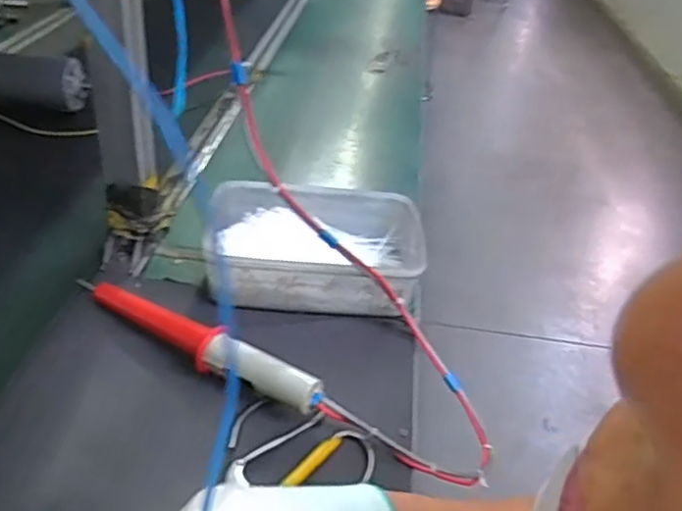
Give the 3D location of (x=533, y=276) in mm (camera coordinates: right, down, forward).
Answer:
(612, 64, 2028)

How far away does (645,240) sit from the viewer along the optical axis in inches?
91.27

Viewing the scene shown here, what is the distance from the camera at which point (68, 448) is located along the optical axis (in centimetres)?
52.0

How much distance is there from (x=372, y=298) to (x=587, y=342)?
1.354 m

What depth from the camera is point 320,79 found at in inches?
48.73

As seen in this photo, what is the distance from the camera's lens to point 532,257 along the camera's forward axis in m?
2.098

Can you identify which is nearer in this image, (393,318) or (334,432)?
(334,432)

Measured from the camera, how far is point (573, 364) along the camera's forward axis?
1.720 metres

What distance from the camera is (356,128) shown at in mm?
1032

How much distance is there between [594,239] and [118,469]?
6.779 feet

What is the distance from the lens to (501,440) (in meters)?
1.505

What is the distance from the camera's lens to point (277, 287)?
630 mm

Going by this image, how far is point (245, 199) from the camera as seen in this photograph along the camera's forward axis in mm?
733

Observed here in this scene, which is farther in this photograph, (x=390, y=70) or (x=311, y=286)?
(x=390, y=70)

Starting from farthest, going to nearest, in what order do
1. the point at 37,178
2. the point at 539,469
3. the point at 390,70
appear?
the point at 539,469 > the point at 390,70 > the point at 37,178

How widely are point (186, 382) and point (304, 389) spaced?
11.7 centimetres

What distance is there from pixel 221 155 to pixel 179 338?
14.87 inches

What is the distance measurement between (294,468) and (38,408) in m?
0.222

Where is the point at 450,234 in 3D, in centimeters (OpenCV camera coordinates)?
(36.6, -6.9, 211.6)

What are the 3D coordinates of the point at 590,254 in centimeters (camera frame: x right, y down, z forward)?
(85.2, -0.4, 217.6)

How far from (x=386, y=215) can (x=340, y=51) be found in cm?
72.3

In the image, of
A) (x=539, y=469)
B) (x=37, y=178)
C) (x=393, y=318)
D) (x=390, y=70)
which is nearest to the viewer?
(x=393, y=318)

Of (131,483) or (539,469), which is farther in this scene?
(539,469)
